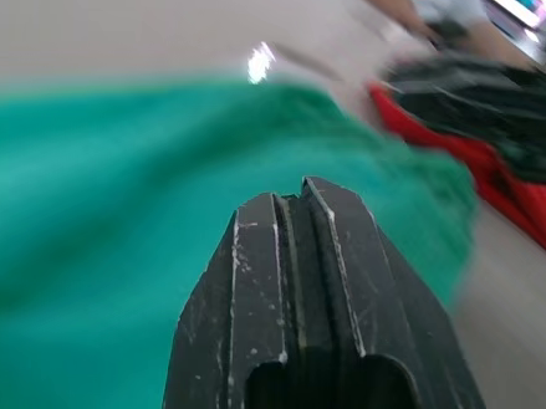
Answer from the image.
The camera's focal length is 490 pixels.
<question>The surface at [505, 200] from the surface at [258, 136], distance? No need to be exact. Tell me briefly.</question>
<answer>Looks like 220 mm.</answer>
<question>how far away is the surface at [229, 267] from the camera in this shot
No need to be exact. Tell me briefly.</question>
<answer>Roughly 69 mm.</answer>
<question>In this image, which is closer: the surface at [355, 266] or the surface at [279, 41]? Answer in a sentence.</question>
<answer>The surface at [355, 266] is the nearer one.</answer>
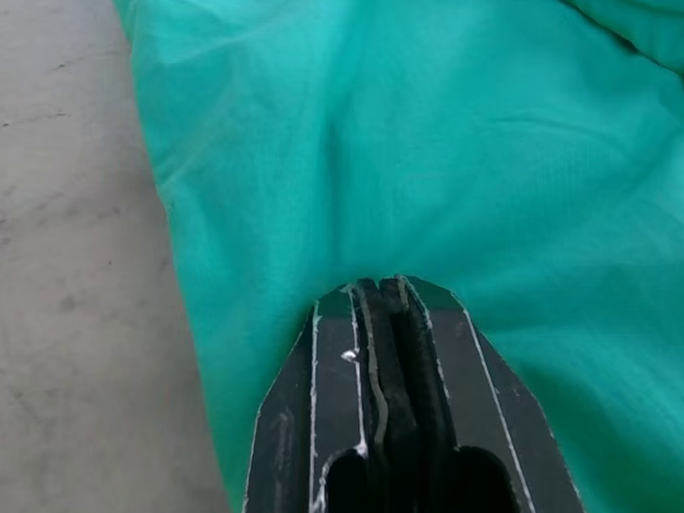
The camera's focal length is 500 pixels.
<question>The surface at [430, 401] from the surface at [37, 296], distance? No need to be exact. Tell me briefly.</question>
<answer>Looks like 87 mm.</answer>
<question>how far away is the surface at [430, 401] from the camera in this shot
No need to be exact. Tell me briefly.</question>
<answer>Roughly 64 mm.</answer>
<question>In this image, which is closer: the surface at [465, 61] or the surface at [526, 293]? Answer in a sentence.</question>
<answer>The surface at [526, 293] is the nearer one.</answer>
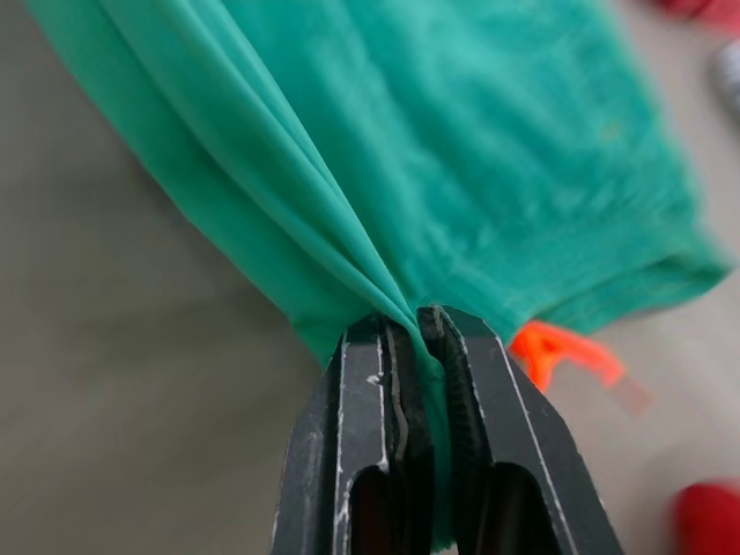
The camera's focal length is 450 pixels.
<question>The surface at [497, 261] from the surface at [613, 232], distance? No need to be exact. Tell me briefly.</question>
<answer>Looks like 70 mm.</answer>
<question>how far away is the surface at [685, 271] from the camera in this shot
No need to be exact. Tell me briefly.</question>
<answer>Roughly 192 mm.</answer>
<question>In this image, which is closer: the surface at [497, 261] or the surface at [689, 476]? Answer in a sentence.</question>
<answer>The surface at [497, 261] is the nearer one.</answer>
